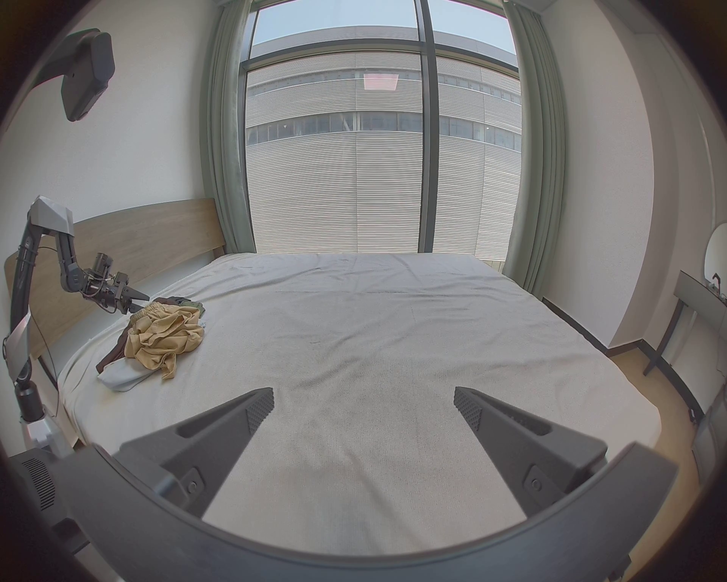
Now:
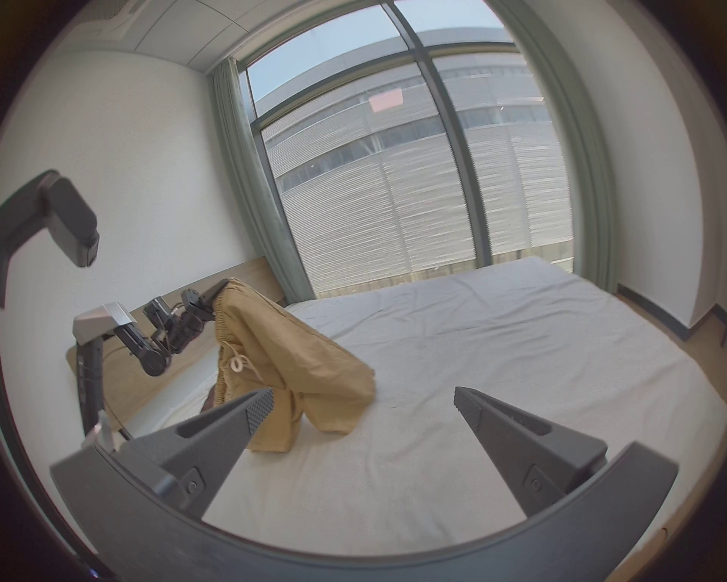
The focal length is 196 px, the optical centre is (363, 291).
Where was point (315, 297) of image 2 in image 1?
[255, 252]
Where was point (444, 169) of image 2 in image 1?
[411, 166]
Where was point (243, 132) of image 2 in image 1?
[231, 68]
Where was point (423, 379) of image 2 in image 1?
[347, 323]
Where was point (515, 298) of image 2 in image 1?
[443, 281]
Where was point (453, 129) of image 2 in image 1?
[430, 130]
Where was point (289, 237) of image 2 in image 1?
[244, 185]
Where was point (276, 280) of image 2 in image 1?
[219, 227]
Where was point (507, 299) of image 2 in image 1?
[436, 281]
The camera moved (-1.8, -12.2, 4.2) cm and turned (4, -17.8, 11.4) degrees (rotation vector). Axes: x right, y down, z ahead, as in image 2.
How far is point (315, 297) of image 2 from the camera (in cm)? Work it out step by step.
Same point in image 1: (255, 252)
Lens distortion: too large to triangulate
Depth ≈ 165.0 cm
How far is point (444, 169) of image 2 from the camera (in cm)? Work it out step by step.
Same point in image 1: (411, 166)
Lens distortion: too large to triangulate
Depth ≈ 116.5 cm
